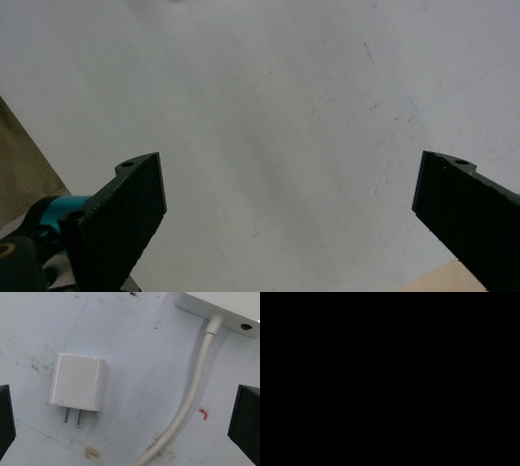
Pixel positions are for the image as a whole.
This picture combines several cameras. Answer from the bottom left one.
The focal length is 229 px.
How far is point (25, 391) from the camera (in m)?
0.239
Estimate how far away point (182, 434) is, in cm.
21.3
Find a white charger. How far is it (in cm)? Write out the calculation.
Pixel: (79, 382)
Endpoints: (52, 385), (103, 392)
Apparent span = sqrt((103 - 52)^2 + (392 - 385)^2) = 51 px
Actual span ≈ 4.8 cm
Depth = focal length * actual span / apparent span = 229 * 4.8 / 51 = 21.6 cm
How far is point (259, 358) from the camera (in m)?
0.207
